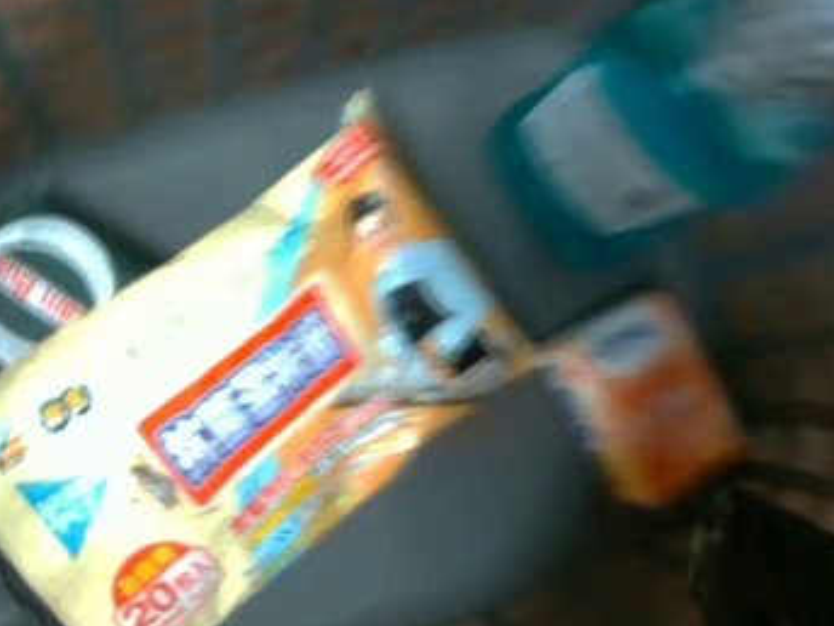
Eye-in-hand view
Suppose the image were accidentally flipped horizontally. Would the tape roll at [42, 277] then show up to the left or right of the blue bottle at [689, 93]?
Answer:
Right
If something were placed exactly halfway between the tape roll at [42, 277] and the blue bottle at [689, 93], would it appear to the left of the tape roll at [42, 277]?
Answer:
No
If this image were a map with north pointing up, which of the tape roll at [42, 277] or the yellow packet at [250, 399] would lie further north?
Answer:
The tape roll
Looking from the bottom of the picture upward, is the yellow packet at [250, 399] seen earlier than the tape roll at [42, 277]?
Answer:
Yes
